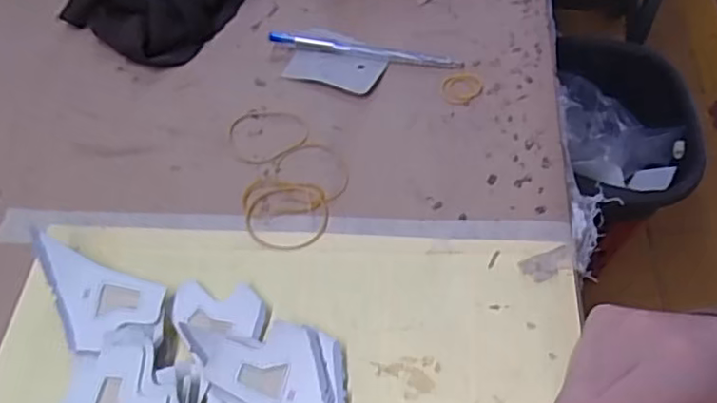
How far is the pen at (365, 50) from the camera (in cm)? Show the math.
Edges: (268, 36), (462, 65)
Physical size parallel to the image plane: about 14.3 cm
Apparent size = sqrt((462 - 268)^2 + (65 - 36)^2) = 196 px
Focal length: about 630 px
Distance = focal length * physical size / apparent size = 630 * 14.3 / 196 = 46.0 cm
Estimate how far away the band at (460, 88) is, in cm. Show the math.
Edges: (442, 88), (483, 88)
Physical size parallel to the image plane: about 2.9 cm
Apparent size = 483 - 442 = 41 px
Distance = focal length * physical size / apparent size = 630 * 2.9 / 41 = 44.6 cm
